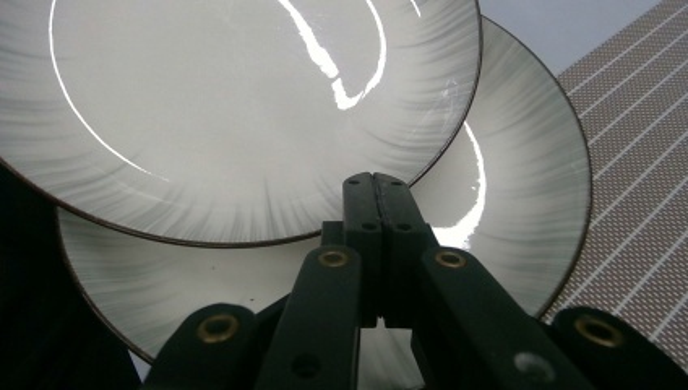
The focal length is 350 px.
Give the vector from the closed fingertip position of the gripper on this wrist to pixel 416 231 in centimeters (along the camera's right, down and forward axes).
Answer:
(0.7, 0.2, -3.5)

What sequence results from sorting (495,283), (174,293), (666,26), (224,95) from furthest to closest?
(666,26) → (224,95) → (174,293) → (495,283)

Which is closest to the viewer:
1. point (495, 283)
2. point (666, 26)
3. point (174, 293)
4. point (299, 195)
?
point (495, 283)

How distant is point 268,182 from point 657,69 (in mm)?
219

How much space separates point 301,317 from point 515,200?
0.111 meters

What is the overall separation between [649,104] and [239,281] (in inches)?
8.50

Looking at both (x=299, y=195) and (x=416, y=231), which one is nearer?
(x=416, y=231)

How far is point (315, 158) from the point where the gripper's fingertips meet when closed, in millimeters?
60

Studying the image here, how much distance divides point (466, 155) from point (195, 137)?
12.5 cm

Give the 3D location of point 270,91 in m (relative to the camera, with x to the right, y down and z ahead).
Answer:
(-0.037, -0.052, 0.177)

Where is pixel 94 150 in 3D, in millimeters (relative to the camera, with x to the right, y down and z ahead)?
(-106, -19, 149)

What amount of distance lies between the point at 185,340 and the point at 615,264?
15.5 centimetres

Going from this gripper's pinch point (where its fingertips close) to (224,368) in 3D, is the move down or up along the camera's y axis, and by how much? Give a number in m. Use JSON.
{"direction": "down", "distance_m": 0.018}

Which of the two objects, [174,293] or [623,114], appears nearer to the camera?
[174,293]

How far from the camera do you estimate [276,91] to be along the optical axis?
177 millimetres

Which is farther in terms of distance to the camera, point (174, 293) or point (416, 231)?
point (174, 293)

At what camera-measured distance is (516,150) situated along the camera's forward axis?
0.150 meters

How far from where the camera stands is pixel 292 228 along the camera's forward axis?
0.137m

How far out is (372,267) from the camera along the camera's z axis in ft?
0.263

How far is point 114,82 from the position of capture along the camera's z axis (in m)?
0.165

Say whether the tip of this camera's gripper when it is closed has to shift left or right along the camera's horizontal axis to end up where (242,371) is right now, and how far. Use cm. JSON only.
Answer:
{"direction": "left", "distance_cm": 2.4}

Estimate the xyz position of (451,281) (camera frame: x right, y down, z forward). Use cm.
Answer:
(2.0, 1.6, 6.5)

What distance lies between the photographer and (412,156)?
0.153 m

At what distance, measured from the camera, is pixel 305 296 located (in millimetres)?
61

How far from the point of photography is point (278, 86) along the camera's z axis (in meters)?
0.179

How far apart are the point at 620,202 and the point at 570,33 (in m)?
0.117

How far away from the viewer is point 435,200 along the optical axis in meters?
0.144
